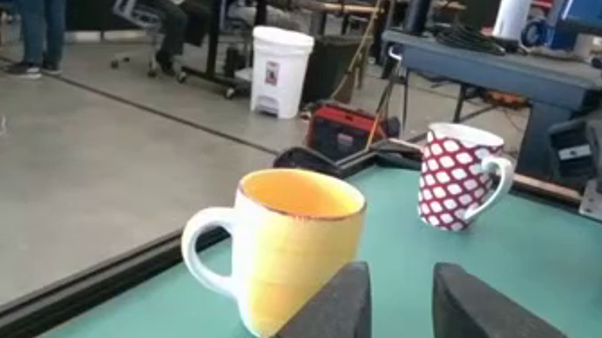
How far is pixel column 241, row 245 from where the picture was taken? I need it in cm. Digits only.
38.7

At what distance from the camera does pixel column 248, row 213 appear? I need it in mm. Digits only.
373

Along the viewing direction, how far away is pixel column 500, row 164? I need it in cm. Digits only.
59.7

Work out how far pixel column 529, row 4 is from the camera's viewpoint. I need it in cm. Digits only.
140.0

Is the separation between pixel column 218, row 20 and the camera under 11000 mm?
Yes

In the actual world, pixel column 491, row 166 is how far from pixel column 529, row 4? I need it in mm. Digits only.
965

